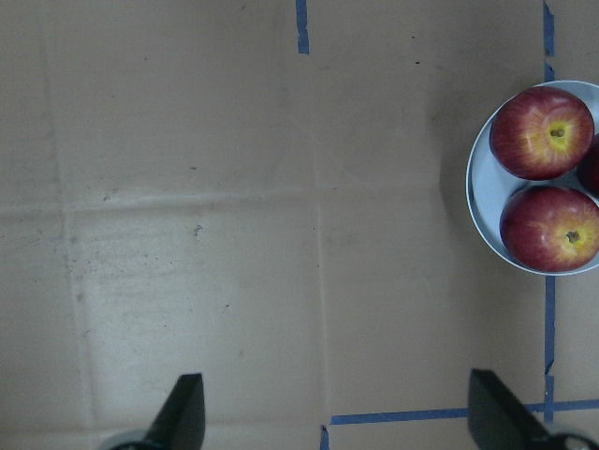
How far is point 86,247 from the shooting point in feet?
1.406

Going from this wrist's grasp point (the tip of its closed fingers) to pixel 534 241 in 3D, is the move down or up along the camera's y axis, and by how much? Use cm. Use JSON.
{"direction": "up", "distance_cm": 4.5}

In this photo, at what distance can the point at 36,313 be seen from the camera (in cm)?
43.4

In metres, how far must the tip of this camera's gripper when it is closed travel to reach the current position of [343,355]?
0.292

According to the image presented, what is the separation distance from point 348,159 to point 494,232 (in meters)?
0.158

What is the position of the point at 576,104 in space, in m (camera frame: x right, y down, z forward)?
(0.225, -0.099, 0.353)

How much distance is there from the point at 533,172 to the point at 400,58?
0.160 m

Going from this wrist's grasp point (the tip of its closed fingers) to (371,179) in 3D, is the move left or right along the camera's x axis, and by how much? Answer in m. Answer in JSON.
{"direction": "right", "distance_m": 0.057}

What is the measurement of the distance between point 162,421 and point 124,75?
1.245 ft

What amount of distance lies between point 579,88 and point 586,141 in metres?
0.076

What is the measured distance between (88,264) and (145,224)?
0.070 meters

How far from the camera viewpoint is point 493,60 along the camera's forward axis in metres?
0.414

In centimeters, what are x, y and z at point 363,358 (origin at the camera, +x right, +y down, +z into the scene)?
(6.4, 13.4, 44.2)

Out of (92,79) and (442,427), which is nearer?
(92,79)

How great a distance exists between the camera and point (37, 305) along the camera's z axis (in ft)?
1.422

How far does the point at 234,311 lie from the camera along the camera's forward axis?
0.436m

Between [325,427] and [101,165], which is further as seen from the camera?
[325,427]

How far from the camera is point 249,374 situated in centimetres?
44.3

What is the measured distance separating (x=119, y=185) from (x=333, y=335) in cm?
25.8

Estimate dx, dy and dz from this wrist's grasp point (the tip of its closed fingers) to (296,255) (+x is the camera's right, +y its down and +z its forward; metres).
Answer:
(-0.017, -0.029, 0.271)

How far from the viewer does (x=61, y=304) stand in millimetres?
433

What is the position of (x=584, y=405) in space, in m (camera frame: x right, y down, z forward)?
(0.294, 0.185, 0.448)

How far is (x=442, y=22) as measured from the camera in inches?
16.15

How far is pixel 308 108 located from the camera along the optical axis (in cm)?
41.7
